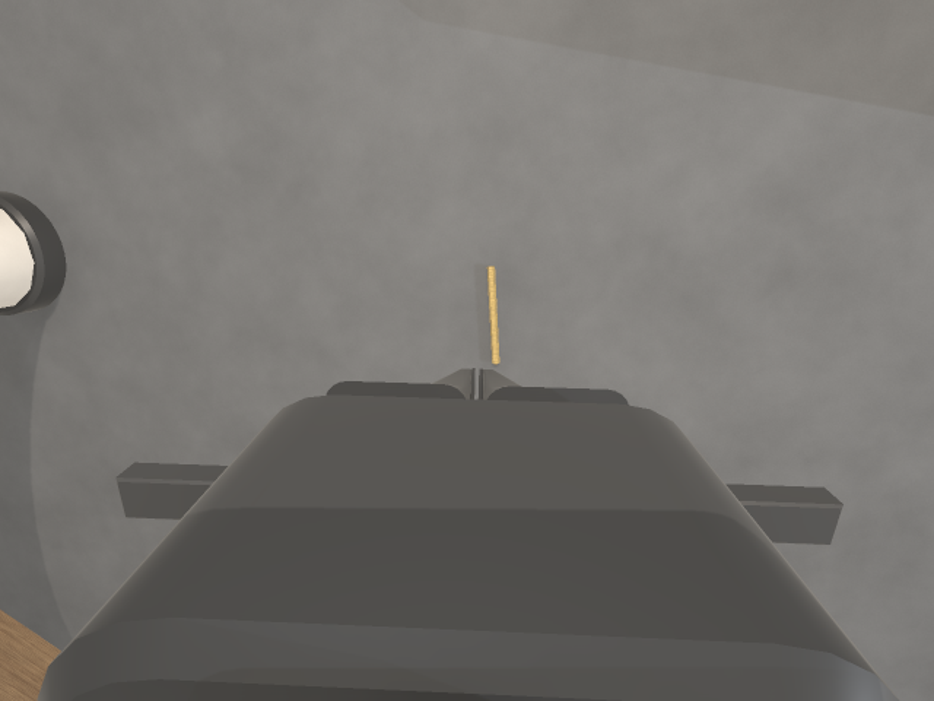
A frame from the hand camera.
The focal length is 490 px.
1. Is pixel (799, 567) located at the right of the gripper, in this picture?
yes
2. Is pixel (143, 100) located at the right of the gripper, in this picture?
no
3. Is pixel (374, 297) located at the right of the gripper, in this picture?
no
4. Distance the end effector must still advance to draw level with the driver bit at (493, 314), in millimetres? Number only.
196
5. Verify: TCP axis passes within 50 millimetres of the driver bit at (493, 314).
yes
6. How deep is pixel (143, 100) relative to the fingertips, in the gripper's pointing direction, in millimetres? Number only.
235
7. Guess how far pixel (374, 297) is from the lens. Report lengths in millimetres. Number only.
341
